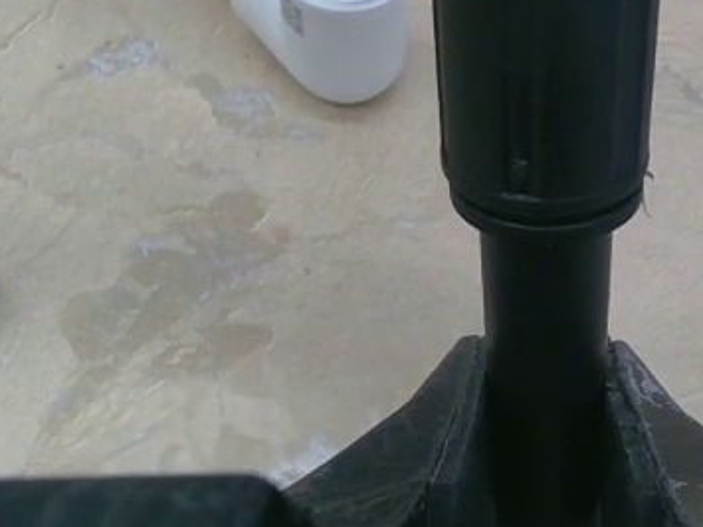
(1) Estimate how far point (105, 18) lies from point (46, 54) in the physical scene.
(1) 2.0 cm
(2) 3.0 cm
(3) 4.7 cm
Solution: 1
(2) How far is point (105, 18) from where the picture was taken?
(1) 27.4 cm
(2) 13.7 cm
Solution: 1
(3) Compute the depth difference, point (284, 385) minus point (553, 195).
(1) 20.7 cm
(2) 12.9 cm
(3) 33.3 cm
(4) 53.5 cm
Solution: 2
